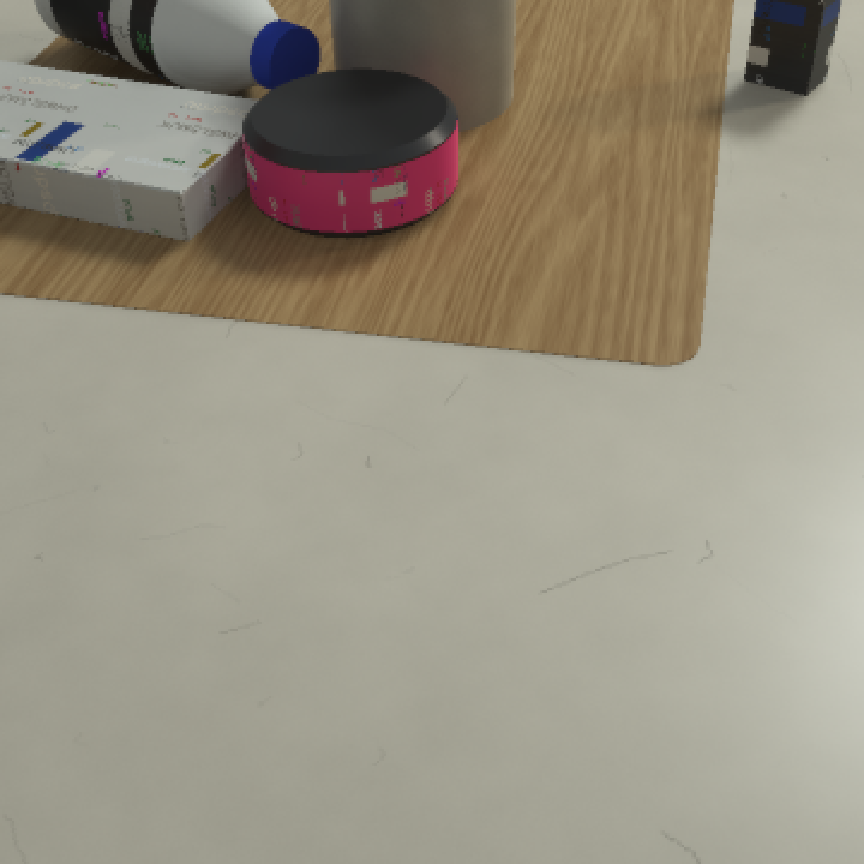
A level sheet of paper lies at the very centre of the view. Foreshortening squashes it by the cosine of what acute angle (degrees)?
50

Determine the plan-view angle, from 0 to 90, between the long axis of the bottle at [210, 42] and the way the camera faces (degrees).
47

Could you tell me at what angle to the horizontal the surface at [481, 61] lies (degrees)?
89

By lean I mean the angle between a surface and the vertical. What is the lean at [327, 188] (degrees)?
0

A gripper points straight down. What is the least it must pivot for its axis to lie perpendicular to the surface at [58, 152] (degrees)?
0

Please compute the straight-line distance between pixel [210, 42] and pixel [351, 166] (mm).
131

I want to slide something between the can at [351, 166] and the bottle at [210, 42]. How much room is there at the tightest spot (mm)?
21

